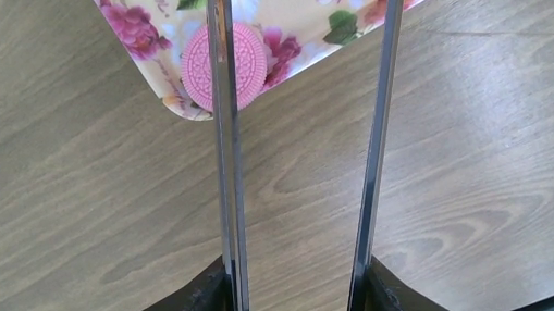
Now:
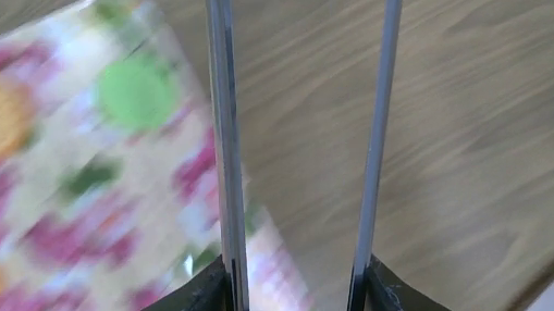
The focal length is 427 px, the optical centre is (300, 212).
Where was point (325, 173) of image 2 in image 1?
out of view
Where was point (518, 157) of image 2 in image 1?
out of view
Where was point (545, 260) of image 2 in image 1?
out of view
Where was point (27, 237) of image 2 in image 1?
out of view
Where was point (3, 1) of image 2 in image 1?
out of view
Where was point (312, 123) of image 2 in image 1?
out of view
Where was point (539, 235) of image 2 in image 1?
out of view
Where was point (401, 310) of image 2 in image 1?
on the gripper
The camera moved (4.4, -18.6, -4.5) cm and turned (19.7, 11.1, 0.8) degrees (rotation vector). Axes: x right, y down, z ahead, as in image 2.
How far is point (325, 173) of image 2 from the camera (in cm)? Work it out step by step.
Match in image 1: out of view, so can't triangulate
Depth: about 28.0 cm
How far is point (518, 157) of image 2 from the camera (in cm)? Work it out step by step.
Match in image 1: out of view, so can't triangulate
Depth: about 30.0 cm
